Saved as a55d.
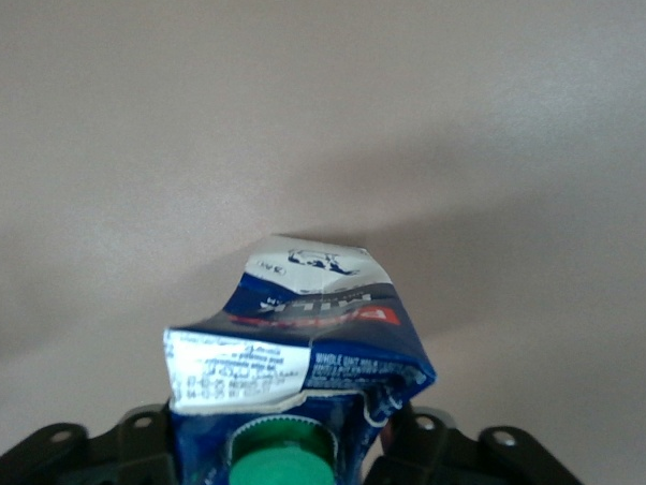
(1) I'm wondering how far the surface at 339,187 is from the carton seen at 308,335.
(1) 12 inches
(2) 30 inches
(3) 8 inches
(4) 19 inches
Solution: (3) 8 inches
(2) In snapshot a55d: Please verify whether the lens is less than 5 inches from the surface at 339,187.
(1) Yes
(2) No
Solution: (2) No
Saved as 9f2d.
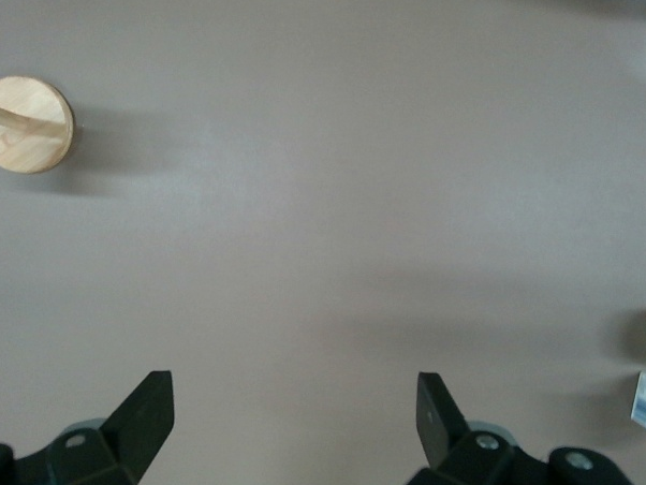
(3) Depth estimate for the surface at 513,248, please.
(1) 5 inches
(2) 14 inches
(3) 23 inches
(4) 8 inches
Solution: (3) 23 inches
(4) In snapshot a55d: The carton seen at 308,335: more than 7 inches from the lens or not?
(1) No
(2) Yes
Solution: (1) No
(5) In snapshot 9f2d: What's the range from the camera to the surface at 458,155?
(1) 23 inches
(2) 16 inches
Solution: (1) 23 inches
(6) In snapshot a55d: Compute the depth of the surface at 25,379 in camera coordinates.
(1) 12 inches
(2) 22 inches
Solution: (1) 12 inches
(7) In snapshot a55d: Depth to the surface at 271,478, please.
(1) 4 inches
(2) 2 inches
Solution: (1) 4 inches
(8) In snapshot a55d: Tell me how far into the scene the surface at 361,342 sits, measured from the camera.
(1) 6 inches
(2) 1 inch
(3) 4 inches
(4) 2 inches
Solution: (3) 4 inches
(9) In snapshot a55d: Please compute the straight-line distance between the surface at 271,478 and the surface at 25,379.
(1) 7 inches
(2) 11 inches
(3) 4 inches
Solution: (2) 11 inches
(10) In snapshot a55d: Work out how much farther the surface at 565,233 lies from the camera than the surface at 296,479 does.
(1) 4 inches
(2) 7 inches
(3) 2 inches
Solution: (2) 7 inches
